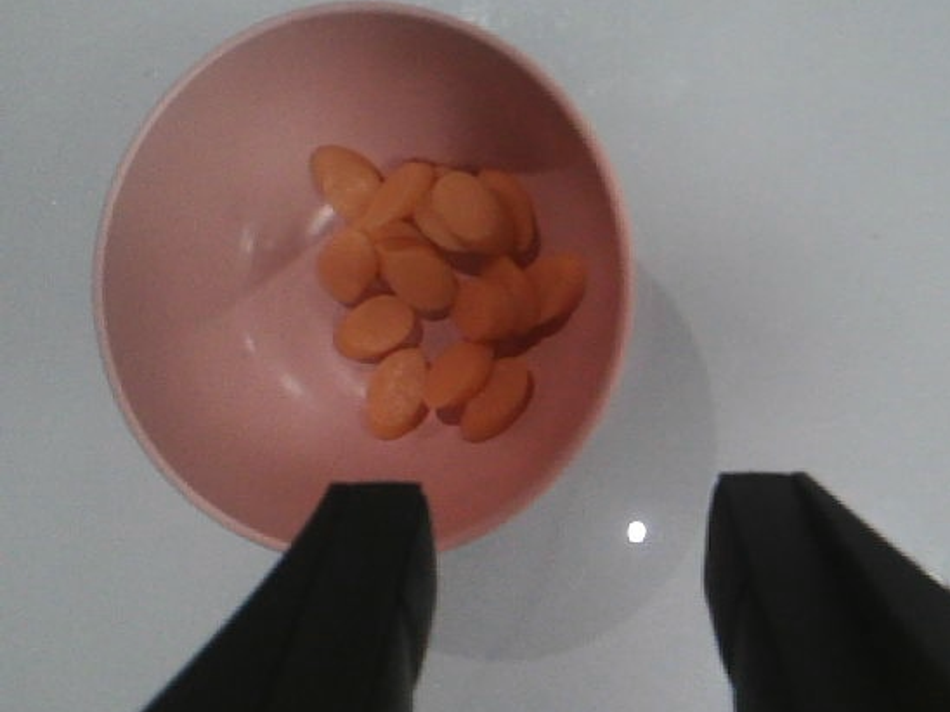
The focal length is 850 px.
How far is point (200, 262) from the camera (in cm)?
23.9
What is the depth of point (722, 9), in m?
0.257
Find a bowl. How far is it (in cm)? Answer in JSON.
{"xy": [236, 390], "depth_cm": 23.9}
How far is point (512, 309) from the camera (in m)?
0.239
